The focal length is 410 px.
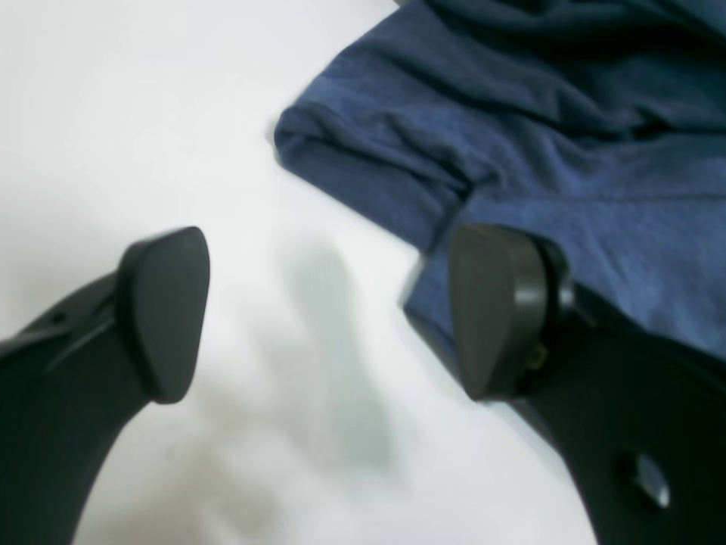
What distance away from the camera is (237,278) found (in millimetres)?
195

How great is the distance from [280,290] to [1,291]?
12.9 centimetres

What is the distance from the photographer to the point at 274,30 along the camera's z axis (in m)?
0.24

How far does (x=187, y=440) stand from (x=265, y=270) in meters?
0.08

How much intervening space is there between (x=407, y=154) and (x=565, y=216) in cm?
8.2

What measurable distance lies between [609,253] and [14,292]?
10.90 inches

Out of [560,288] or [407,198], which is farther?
[407,198]

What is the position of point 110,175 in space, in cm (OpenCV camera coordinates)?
(-13.0, -5.0, 20.4)

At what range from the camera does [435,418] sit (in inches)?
6.87

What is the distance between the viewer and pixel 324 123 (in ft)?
0.69

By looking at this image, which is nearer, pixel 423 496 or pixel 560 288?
pixel 560 288

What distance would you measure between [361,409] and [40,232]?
0.18 meters

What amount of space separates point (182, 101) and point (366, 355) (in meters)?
0.17

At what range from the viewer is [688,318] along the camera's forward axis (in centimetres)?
18.9

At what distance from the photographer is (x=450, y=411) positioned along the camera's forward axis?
176 millimetres

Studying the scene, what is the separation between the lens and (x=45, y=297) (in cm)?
18.1

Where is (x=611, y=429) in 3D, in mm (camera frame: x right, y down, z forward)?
(40, 25, 68)

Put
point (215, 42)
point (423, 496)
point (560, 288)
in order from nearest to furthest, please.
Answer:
1. point (560, 288)
2. point (423, 496)
3. point (215, 42)

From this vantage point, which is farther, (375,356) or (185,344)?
(375,356)

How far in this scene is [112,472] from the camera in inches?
6.51

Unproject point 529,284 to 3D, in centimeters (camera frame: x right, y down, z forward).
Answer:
(2.9, 0.2, 7.5)

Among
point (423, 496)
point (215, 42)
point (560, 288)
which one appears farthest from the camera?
point (215, 42)

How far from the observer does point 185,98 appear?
0.734 feet
